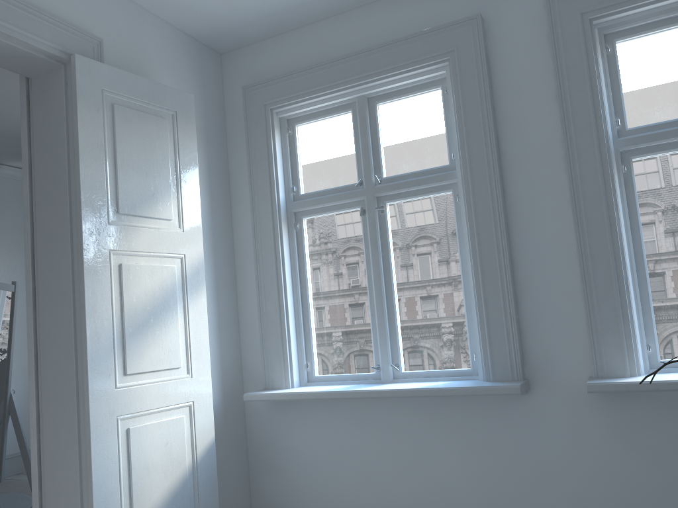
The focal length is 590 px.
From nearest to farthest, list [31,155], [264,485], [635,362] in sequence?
1. [635,362]
2. [31,155]
3. [264,485]

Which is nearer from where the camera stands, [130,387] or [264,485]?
[130,387]

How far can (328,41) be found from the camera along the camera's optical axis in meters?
3.32

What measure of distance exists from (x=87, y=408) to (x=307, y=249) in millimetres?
1472

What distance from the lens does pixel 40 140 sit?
263 cm

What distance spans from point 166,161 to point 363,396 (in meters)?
1.51

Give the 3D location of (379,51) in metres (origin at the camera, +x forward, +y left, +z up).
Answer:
(3.11, -0.21, 1.13)

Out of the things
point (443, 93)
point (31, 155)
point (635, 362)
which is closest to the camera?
point (635, 362)

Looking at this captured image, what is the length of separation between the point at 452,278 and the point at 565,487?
1.09m

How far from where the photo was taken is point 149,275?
2725 millimetres

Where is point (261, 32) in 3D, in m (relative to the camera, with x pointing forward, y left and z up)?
(3.44, 0.45, 1.36)

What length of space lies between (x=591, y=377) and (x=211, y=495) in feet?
6.11

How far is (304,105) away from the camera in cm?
337

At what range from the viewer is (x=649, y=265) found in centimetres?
262

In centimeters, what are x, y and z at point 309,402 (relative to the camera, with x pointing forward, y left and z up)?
(325, 16, -76)

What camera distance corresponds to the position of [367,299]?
322 cm

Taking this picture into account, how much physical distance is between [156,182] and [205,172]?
0.58 meters

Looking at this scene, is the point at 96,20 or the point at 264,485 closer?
the point at 96,20

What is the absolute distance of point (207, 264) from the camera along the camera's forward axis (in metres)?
3.29

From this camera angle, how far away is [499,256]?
2771 millimetres

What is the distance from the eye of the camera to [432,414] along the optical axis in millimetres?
2936

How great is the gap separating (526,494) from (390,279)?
4.01 ft

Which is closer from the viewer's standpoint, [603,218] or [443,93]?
[603,218]
